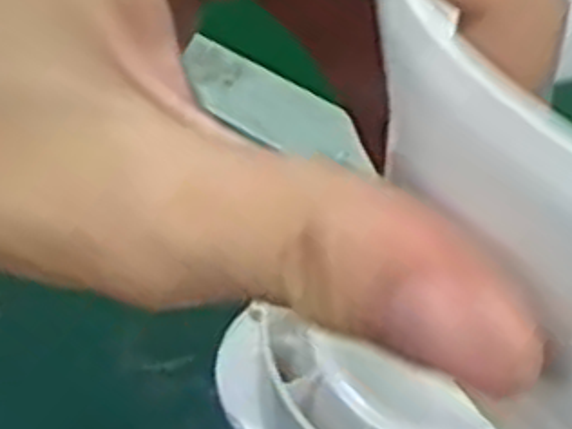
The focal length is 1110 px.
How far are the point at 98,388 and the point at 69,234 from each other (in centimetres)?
29.3

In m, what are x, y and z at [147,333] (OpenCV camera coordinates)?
(-0.056, 0.048, 0.449)

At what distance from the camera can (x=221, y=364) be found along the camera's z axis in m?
0.45

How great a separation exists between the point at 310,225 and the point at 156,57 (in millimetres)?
37

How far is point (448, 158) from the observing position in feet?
0.43

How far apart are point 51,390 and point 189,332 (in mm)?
61

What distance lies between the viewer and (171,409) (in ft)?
1.44

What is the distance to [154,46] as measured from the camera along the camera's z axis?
15.2 cm

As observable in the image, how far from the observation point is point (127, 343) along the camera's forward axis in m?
0.45

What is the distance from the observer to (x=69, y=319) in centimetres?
44.4

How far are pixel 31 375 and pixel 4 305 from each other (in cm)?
3.2

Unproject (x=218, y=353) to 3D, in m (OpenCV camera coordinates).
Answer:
(-0.028, 0.056, 0.452)

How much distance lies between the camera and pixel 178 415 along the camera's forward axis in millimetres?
439

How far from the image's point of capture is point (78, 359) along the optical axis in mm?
440

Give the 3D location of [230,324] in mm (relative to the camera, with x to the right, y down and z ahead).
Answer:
(-23, 45, 458)

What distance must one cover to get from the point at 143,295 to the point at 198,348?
0.997 ft

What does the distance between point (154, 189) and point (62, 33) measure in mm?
26

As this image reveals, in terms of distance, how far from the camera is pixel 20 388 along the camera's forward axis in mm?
429
